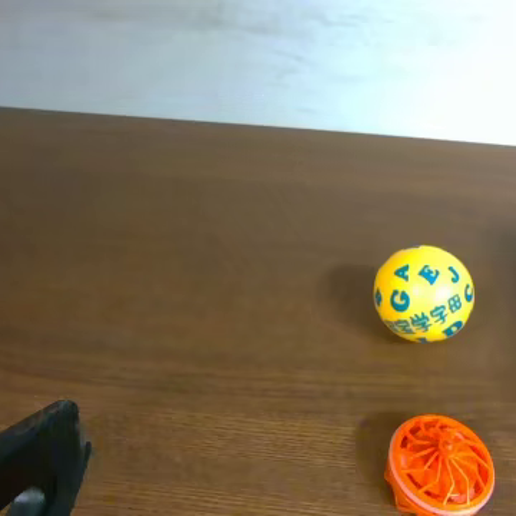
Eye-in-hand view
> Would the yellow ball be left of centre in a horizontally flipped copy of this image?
Yes.
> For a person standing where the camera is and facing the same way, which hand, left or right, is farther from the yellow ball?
Left.
